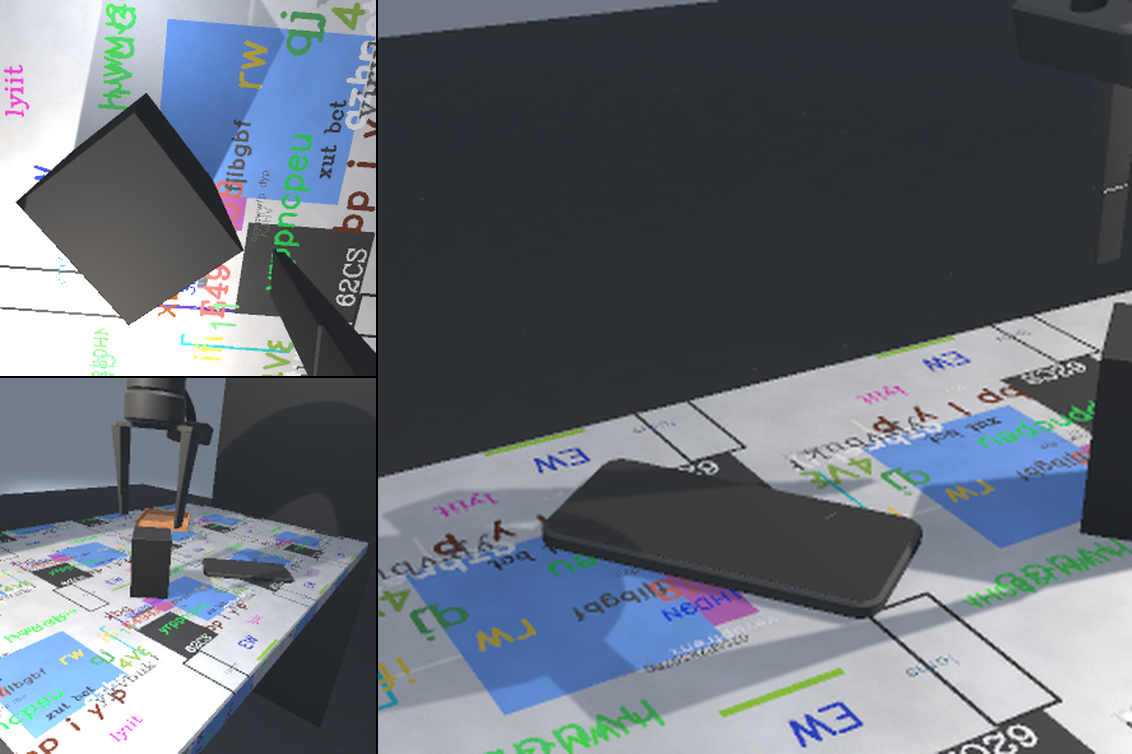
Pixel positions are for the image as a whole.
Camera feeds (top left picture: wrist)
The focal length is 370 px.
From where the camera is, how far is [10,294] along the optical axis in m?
0.229

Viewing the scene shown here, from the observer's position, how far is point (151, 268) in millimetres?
133

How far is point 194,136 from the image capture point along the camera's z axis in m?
0.206

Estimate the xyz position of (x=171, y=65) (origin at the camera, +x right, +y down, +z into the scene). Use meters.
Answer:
(-0.009, -0.064, 0.193)

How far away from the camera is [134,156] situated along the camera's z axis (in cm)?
12.0

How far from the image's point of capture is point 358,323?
25.0 centimetres

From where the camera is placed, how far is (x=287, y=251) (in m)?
0.231

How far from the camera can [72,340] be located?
0.795 feet

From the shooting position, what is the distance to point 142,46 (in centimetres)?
18.9
